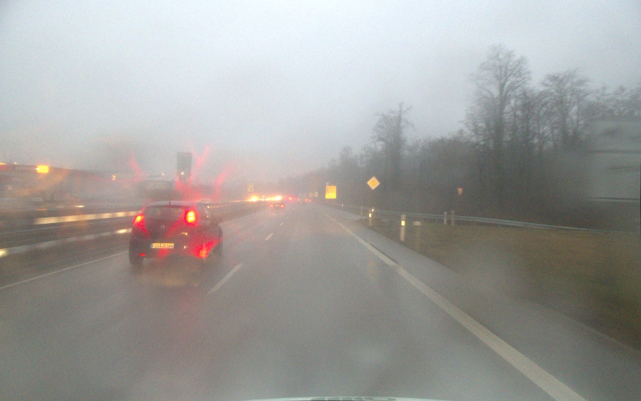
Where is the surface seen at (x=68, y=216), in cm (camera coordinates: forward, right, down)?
(1437, -686, 48)

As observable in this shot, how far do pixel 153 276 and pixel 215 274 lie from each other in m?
1.24

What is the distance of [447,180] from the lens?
42.1m

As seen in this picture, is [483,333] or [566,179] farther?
[566,179]

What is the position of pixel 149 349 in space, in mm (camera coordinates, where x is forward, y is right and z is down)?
(5655, -1848, 1523)

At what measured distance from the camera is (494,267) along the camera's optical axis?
13.4 m

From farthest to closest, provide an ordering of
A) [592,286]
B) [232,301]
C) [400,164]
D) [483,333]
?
[400,164]
[592,286]
[232,301]
[483,333]

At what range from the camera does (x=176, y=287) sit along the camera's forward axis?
10.4m

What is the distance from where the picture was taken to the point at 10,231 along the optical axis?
464 inches

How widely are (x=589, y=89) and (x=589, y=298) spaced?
148 inches

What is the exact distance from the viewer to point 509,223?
10581 mm

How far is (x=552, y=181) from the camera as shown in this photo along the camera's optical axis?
1022cm

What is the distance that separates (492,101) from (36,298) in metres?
8.60

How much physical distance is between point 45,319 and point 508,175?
8286mm

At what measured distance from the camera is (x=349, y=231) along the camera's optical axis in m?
33.2

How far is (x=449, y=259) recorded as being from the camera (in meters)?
13.7

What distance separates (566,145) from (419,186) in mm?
22654

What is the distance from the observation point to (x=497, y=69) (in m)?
10.6

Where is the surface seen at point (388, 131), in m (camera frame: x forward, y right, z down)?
(32.72, 3.78, -3.83)

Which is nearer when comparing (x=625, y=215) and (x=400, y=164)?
(x=625, y=215)

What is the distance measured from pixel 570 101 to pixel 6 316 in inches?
384

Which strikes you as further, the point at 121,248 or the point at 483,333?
the point at 121,248

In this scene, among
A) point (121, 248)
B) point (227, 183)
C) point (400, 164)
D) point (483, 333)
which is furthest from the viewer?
point (227, 183)
